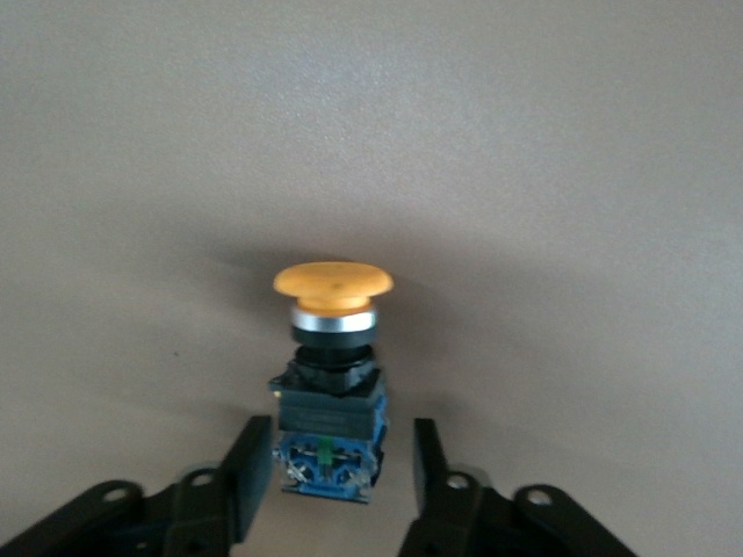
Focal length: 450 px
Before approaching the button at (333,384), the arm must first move 0.3 centimetres to the left and 2.7 centimetres up.
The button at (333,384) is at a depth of 14.7 centimetres.
